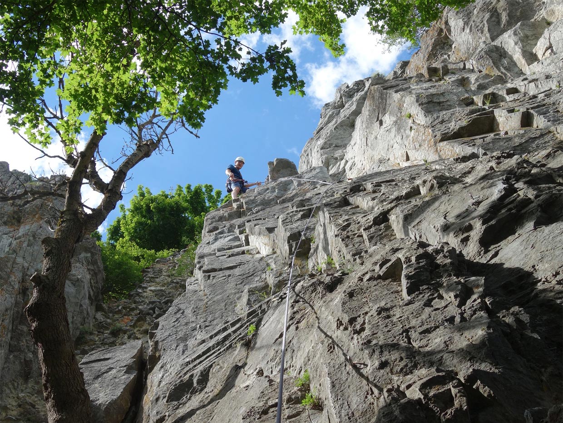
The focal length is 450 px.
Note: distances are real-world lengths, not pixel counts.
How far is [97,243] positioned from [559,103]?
51.1 ft

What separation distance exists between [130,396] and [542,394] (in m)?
6.97

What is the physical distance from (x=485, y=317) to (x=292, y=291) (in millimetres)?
3326

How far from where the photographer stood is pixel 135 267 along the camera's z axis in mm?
16234

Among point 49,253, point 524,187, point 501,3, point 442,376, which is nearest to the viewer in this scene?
point 442,376

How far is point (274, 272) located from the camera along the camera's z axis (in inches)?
361

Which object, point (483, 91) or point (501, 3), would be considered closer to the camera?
point (483, 91)

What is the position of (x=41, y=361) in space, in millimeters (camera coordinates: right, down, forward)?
(-3242, 2033, 6129)

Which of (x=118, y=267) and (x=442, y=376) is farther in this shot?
(x=118, y=267)

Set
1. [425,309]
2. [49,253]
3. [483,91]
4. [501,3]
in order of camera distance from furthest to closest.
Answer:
[501,3] > [483,91] > [49,253] > [425,309]

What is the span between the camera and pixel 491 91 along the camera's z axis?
12.7m

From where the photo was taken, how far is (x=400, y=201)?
7441 millimetres

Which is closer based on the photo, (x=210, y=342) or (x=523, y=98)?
(x=210, y=342)

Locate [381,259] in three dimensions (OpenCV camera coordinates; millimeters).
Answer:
(1222, 587, 5562)

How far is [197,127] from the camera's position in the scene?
7.93 meters

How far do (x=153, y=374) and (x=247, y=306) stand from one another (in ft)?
6.70

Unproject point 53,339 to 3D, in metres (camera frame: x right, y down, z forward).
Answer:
(-3.13, 1.75, 6.21)

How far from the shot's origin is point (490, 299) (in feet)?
13.4

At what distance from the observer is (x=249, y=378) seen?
221 inches

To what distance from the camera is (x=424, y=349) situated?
388 cm

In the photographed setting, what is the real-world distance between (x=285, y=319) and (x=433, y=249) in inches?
73.1

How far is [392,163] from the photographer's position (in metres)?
14.0

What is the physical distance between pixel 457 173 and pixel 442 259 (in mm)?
3733
